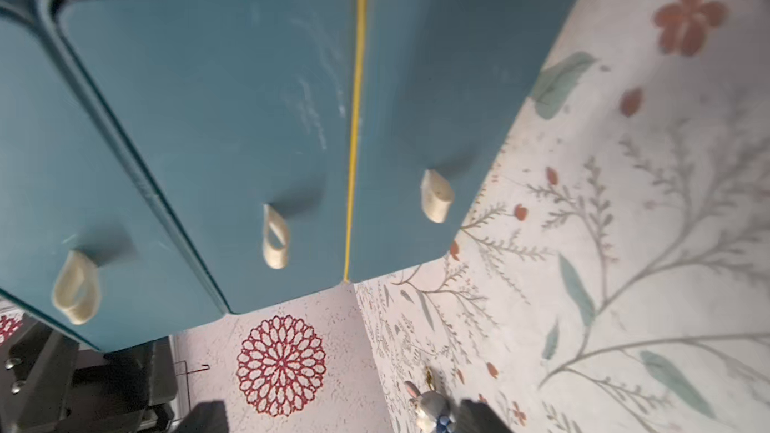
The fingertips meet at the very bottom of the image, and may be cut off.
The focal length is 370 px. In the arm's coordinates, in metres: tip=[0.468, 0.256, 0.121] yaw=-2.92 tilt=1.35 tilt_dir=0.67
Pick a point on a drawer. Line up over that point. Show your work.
Drawer: at (213, 55)
Where the gripper would land: (693, 327)
Gap right in the image ≈ -0.078 m
Gap up in the image ≈ 0.053 m
Image right, in the arm's axes = (cos(yaw), sin(yaw)) = (cos(-2.92), sin(-2.92)) = (-0.976, -0.220)
Image up, in the arm's axes = (-sin(yaw), cos(yaw)) = (0.220, -0.976)
Move = gap right × image right + gap up × image up = -0.078 × (-0.976, -0.220) + 0.053 × (0.220, -0.976) = (0.088, -0.035) m
Goal = tip + move = (0.468, 0.256) + (0.088, -0.035) = (0.556, 0.221) m
Distance to move = √(0.088² + (-0.035)²) = 0.095 m
Lined up before moving (within 0.02 m)? 0.095 ≥ 0.02, so no
